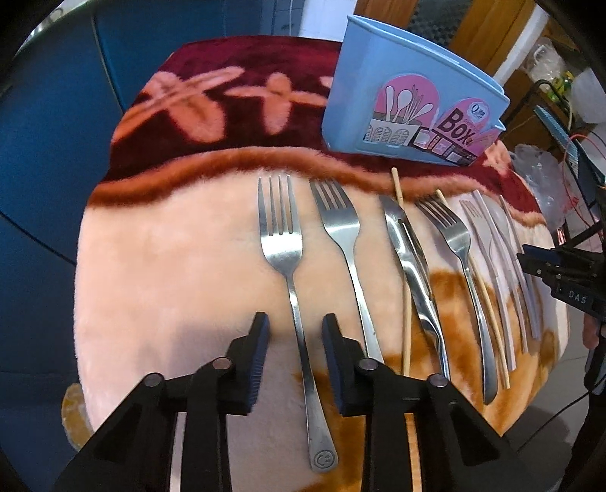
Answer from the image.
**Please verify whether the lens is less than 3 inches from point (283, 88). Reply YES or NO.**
NO

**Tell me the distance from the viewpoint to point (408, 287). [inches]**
5.3 inches

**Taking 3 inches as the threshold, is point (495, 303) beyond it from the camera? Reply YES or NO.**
YES

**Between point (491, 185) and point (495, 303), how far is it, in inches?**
5.9 inches

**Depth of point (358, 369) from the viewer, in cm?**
7.3 centimeters

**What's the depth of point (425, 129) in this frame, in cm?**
14.6 centimeters

